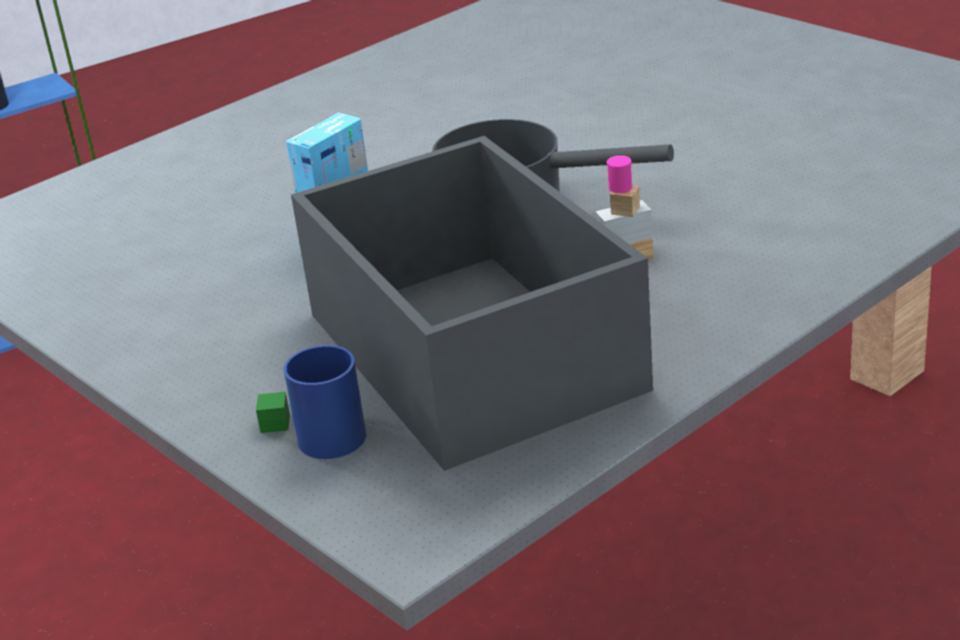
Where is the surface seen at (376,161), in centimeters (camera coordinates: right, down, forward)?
(-15.4, -23.5, 226.3)

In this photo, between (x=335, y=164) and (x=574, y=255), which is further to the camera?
(x=335, y=164)

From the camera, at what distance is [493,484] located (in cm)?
157.8

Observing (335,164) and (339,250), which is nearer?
(339,250)

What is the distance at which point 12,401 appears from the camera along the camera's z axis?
3513 millimetres

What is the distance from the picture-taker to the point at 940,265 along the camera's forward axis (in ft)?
11.936

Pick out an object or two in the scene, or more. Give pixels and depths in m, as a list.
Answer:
- mug [327, 403]: 1.605 m
- cylinder [619, 174]: 1.879 m

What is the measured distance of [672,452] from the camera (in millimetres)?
3117

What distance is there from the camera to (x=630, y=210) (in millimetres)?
1896

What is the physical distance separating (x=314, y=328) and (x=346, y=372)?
28.1 cm

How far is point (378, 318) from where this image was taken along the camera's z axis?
164.7 centimetres

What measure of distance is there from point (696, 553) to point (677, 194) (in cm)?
98.5

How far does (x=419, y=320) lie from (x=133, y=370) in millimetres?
463

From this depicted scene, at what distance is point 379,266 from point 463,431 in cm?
37.4

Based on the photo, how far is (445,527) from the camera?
1.526 metres

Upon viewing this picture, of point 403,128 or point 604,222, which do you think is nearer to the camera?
point 604,222

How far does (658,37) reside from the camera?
257.1 cm

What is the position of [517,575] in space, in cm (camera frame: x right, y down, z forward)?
(7.0, 47.7, 284.2)
